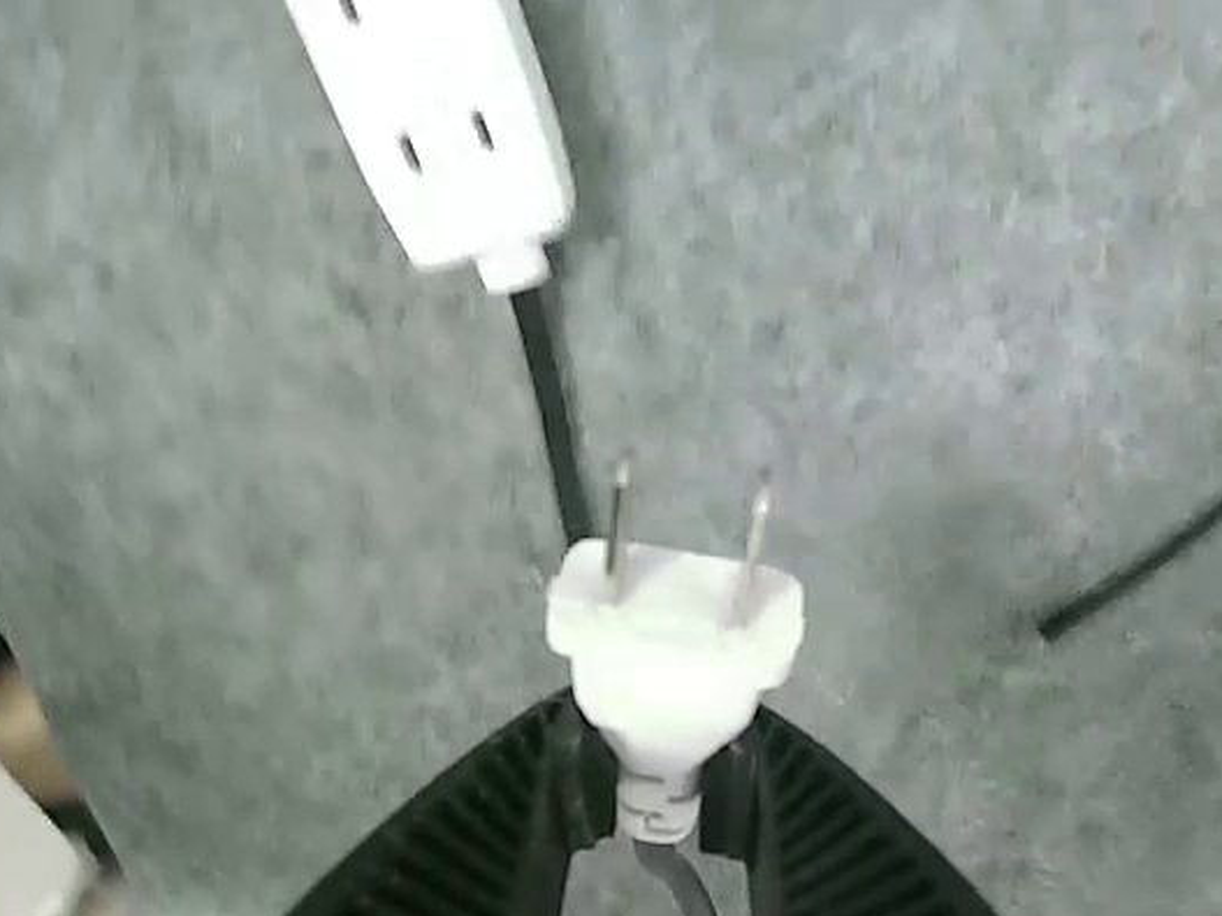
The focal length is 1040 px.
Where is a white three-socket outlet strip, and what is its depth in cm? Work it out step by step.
Position in the image: (432, 117)
Opposite edges: (358, 166), (545, 85)
Apparent size = sqrt((545 - 358)**2 + (166 - 85)**2) = 204 px
Real size ~ 3.2 cm
Distance from the camera = focal length * real size / apparent size = 1040 * 3.2 / 204 = 16.3 cm
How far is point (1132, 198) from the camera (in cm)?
18.3
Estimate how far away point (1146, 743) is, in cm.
23.3
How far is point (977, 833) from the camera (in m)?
0.24
